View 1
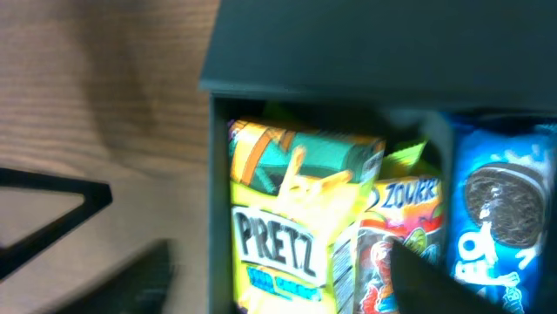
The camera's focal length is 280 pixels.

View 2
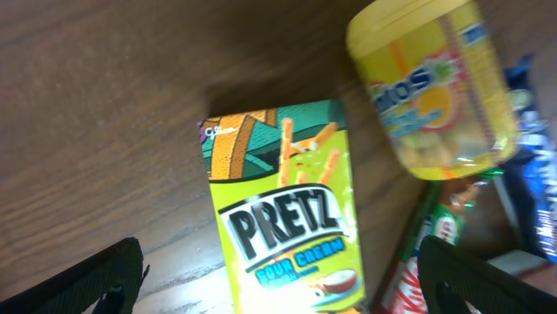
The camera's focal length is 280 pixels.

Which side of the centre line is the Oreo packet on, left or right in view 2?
right

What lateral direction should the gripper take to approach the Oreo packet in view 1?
right

